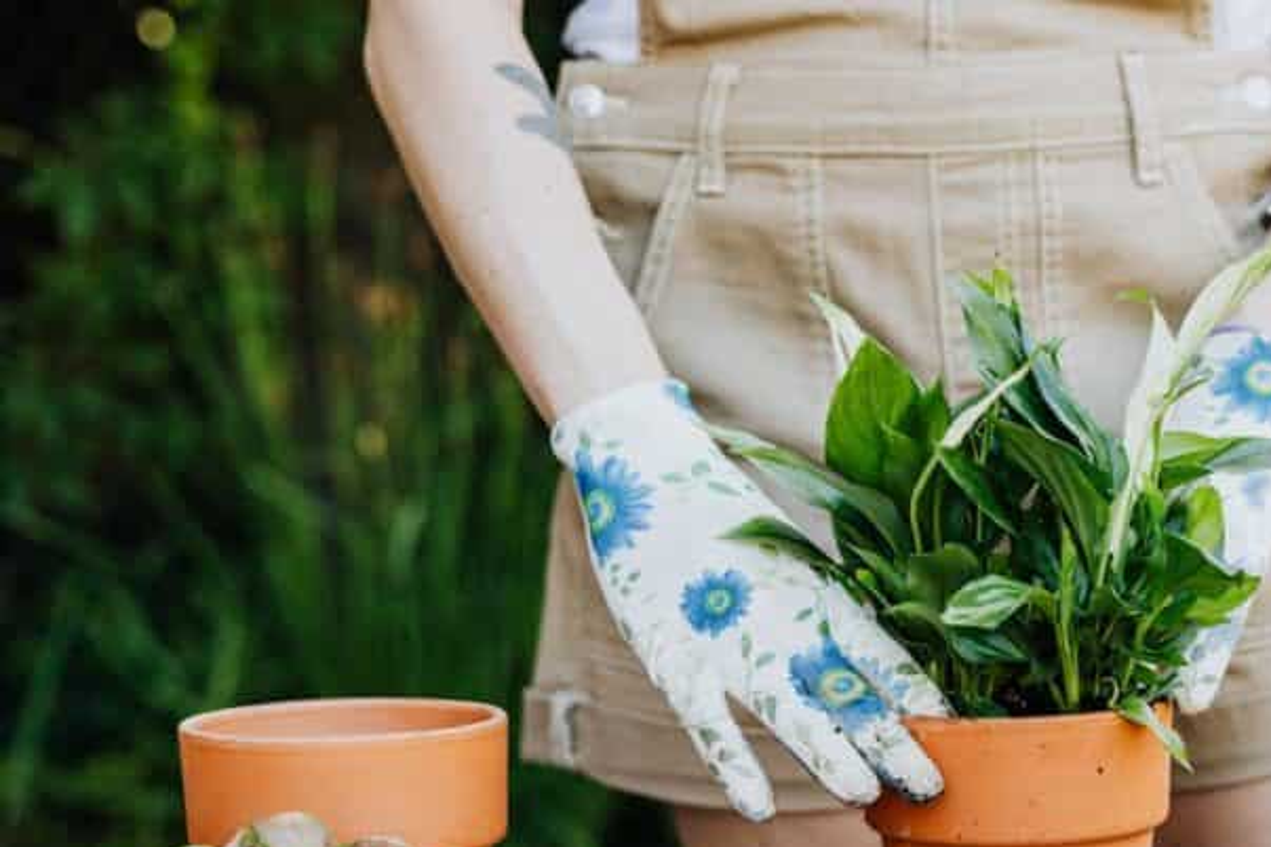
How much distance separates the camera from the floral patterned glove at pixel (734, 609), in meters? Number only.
1.4
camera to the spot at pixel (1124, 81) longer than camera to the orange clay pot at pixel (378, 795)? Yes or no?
Yes
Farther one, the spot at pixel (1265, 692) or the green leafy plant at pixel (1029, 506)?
spot at pixel (1265, 692)
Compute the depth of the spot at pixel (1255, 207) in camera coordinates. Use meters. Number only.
1.7
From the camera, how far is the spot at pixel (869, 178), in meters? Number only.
1.6
